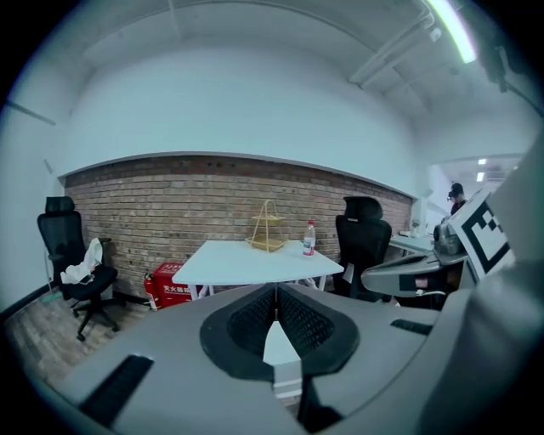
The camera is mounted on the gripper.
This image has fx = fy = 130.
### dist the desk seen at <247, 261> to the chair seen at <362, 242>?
78.4 cm

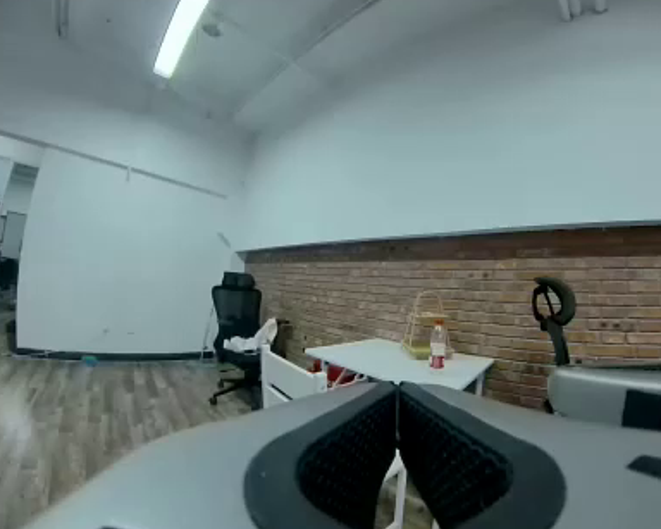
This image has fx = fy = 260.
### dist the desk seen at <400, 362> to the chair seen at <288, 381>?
57.5 cm

